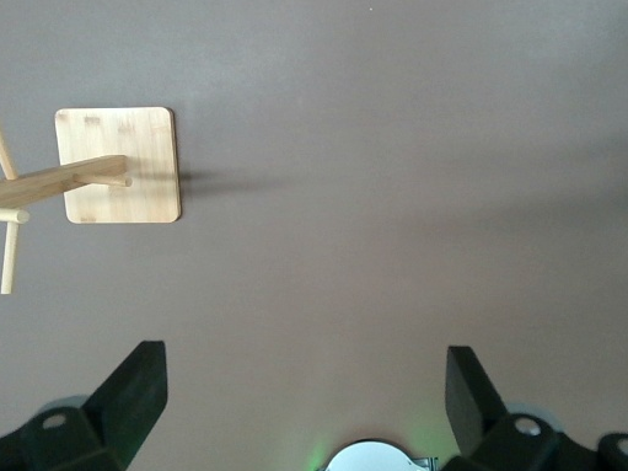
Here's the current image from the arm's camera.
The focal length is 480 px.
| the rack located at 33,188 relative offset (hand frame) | 276 millimetres to the left; 41 millimetres up; 286 millimetres forward. |
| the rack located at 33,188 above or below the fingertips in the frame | Above. |
